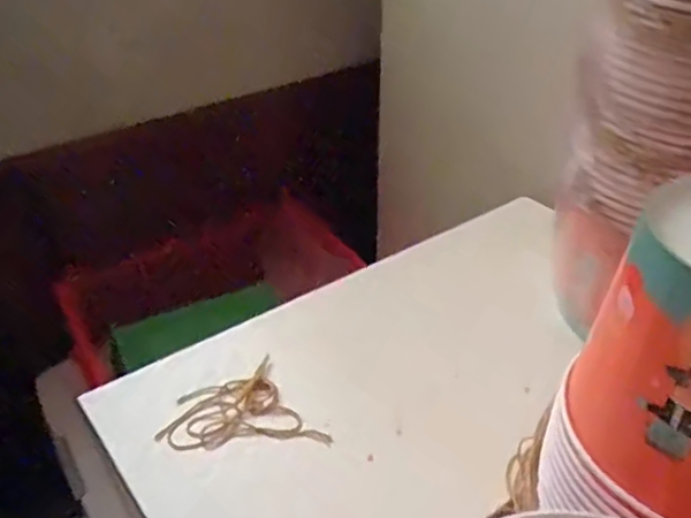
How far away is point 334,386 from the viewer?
21.86 inches

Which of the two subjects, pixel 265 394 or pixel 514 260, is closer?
pixel 265 394

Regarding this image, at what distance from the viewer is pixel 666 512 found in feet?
1.122

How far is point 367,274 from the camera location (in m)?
0.691

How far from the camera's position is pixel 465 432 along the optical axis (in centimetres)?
52.8

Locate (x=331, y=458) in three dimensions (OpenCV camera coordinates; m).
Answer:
(-0.011, 0.151, 0.503)

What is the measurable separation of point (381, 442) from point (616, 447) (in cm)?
19.5

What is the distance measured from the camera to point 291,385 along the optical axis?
56.1cm

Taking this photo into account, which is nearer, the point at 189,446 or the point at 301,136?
the point at 189,446

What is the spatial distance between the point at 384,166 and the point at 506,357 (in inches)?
24.58

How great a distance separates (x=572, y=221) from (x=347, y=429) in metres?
0.258

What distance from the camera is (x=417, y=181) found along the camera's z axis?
3.955 feet

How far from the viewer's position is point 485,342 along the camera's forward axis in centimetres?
62.0

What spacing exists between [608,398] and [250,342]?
32.5 centimetres

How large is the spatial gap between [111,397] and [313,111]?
760 mm

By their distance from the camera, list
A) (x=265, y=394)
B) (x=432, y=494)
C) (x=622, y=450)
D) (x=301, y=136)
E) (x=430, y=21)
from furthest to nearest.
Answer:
(x=301, y=136), (x=430, y=21), (x=265, y=394), (x=432, y=494), (x=622, y=450)

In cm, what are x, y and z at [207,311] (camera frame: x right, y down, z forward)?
(-23.0, 8.7, 109.9)

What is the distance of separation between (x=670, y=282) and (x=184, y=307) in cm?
86.4

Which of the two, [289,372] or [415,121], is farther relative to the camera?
[415,121]

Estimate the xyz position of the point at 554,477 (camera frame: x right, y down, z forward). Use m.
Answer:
(0.127, 0.133, 0.413)

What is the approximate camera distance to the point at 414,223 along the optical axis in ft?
4.028

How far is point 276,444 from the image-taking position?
0.515 m

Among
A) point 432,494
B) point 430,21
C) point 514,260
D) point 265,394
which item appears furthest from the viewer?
point 430,21
